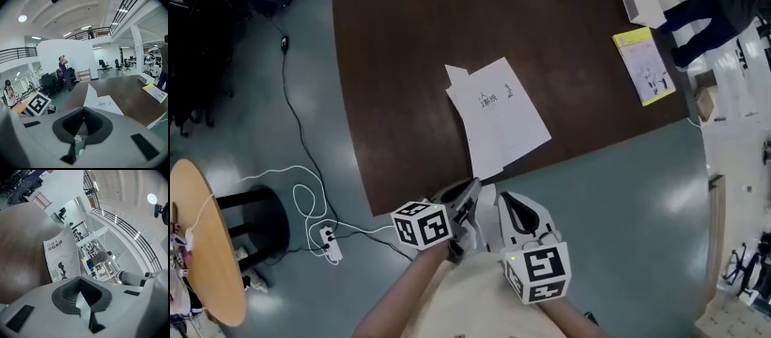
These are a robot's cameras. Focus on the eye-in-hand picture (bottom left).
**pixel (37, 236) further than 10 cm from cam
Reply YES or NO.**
YES.

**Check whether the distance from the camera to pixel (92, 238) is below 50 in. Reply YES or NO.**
NO.

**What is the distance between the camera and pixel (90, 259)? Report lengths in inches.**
~70.9 in.

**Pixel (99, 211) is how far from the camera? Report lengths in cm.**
~340.4 cm.

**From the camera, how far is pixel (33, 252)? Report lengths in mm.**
~147 mm.

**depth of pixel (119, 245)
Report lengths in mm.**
~2626 mm.

